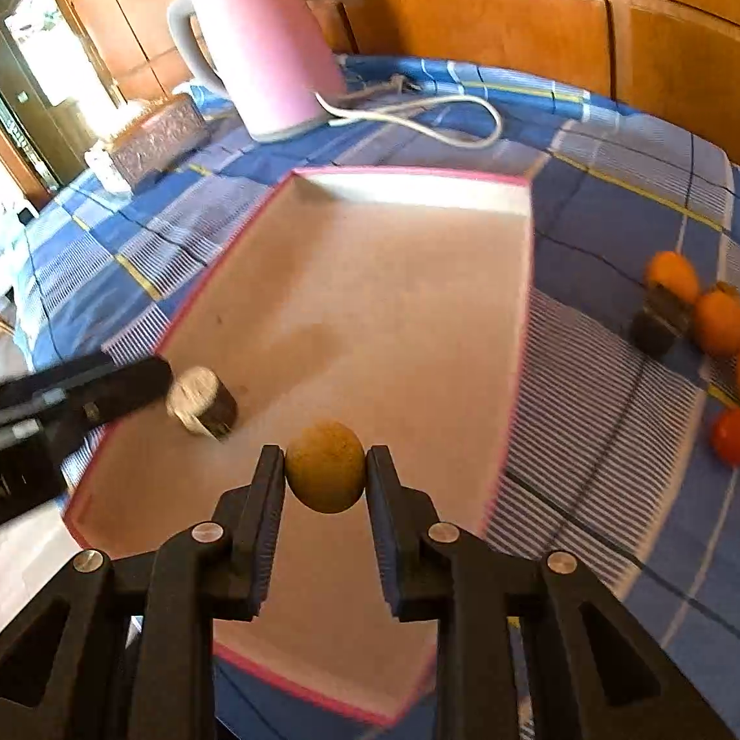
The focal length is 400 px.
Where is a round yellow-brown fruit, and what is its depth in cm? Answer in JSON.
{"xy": [326, 455], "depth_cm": 11.2}
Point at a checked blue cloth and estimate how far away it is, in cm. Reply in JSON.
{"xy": [614, 475], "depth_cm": 13.7}
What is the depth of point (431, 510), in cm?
8.8
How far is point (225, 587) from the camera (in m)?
0.066
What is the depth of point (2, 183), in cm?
165.6
